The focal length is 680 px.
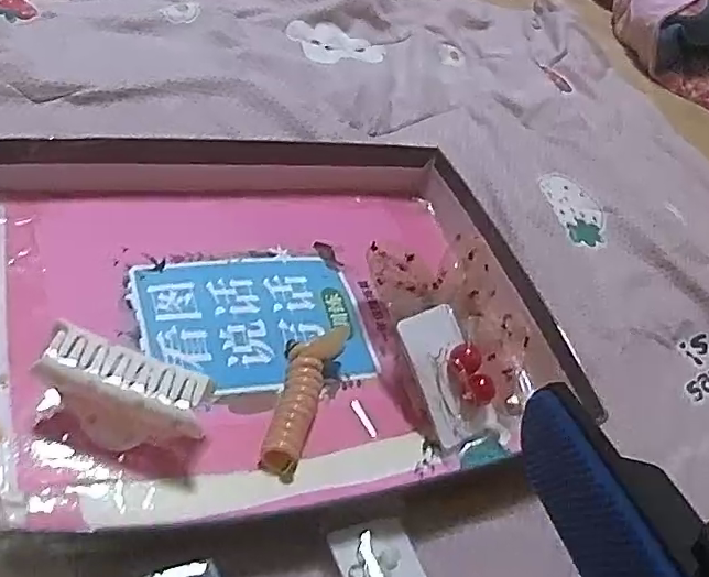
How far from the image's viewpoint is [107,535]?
22.5 centimetres

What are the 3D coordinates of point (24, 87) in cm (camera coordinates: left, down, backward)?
(21.6, -13.1, -39.6)

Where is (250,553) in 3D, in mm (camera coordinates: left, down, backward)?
(40, 113, -271)

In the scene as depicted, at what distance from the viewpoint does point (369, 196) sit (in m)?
0.465

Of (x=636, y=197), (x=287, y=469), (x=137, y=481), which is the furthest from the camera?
(x=636, y=197)

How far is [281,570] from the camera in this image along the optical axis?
0.271 m

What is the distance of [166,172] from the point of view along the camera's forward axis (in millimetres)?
391

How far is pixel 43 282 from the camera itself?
12.72 inches

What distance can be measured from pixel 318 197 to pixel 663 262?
0.931 ft

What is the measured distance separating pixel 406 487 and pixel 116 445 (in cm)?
12.6

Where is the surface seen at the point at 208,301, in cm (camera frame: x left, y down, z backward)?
(7.6, 0.7, -35.1)

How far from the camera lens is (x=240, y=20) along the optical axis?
21.96 inches

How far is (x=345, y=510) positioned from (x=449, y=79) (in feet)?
1.493

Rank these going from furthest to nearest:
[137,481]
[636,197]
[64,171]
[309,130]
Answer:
1. [636,197]
2. [309,130]
3. [64,171]
4. [137,481]

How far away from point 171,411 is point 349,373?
117mm

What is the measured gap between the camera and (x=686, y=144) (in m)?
0.674

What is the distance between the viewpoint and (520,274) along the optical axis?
0.409 metres

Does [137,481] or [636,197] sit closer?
[137,481]

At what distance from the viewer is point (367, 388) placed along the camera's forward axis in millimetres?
354

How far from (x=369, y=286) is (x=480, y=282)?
65 millimetres

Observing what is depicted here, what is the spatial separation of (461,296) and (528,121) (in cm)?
29.1

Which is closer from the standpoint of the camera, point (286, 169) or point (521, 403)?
point (521, 403)

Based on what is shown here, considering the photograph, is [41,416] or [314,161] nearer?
[41,416]
